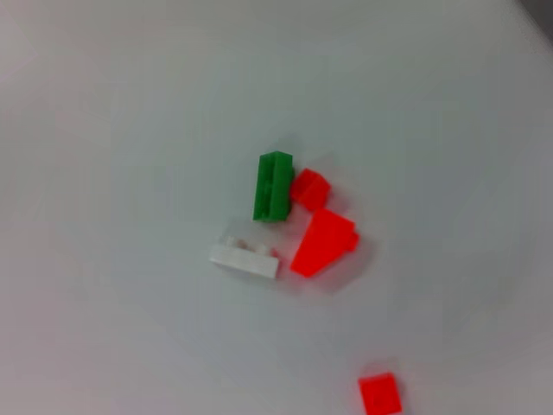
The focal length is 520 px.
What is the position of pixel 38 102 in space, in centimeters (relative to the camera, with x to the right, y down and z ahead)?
(-12.3, -5.4, 26.6)

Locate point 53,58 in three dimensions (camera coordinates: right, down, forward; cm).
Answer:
(-11.7, -7.7, 26.9)

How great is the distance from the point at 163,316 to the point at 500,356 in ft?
0.515

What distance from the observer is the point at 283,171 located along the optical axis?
24.3cm

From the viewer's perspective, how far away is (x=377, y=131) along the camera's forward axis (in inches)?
10.16

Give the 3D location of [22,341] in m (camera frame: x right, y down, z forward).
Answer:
(-0.122, 0.062, 0.248)

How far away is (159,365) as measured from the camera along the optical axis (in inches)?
9.63

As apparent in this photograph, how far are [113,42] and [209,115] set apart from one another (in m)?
0.063

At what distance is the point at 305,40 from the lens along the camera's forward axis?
0.266 metres

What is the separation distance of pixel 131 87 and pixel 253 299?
12.2 cm

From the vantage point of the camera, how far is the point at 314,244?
24.2 centimetres

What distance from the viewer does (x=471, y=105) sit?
25.8 cm

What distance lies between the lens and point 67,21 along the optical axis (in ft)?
0.891

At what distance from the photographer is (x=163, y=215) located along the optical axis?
0.836 ft

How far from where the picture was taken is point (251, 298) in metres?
0.248

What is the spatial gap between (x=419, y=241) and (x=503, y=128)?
0.227ft

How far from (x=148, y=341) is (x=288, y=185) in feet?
0.321

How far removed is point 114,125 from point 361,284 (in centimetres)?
14.4
